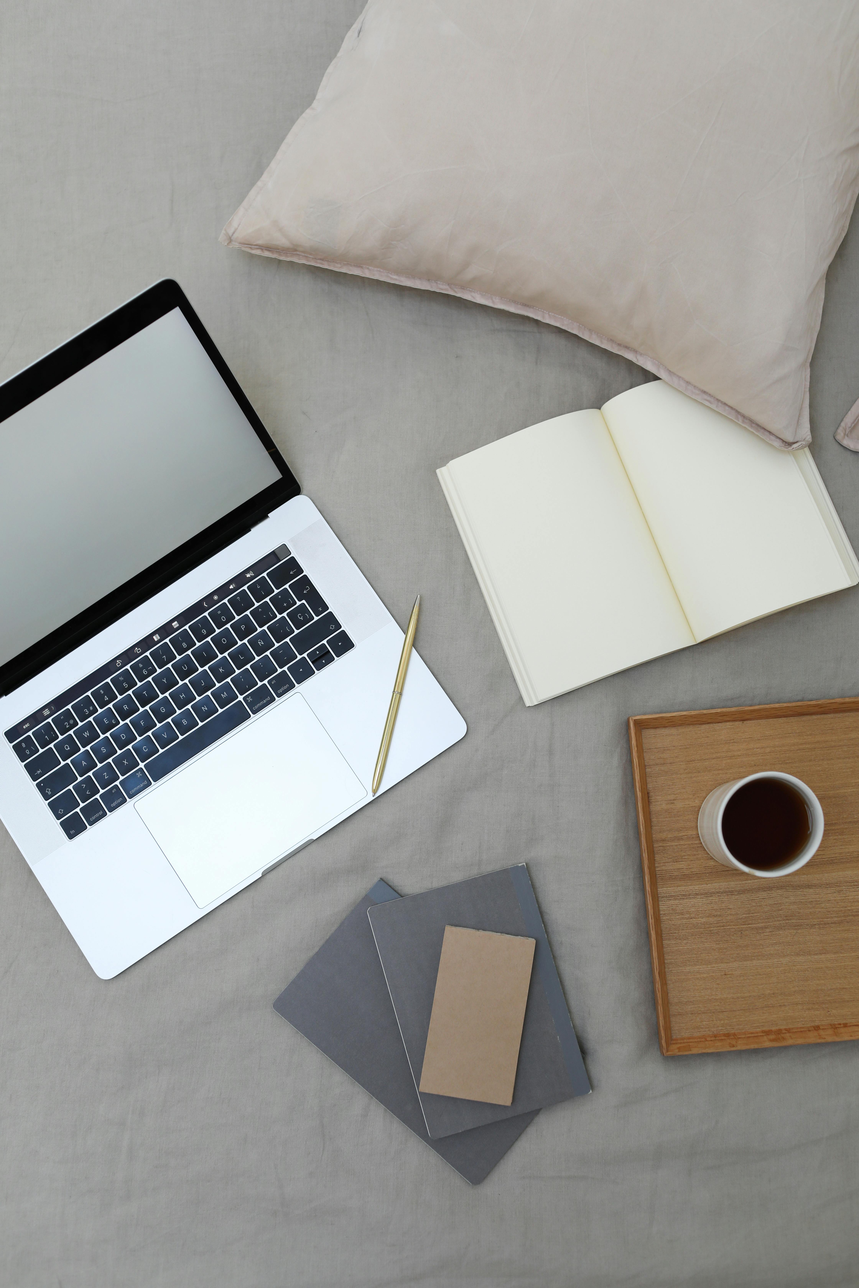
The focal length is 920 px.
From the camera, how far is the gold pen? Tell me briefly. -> Depth: 72.2 centimeters.
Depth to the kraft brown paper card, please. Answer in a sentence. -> Its depth is about 70.3 centimeters.
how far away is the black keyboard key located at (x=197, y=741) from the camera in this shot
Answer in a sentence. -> It's roughly 72.2 centimeters from the lens.
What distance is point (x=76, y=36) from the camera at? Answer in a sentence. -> Its depth is about 78.4 centimeters.
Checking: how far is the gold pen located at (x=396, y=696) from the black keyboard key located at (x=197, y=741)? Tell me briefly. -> Around 15.9 centimeters.
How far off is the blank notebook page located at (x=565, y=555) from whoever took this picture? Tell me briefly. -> Somewhere near 72.0 centimeters.
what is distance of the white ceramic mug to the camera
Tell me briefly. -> Maybe 66.8 centimeters.
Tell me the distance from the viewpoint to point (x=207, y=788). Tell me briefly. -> Estimated at 72.0 centimeters.
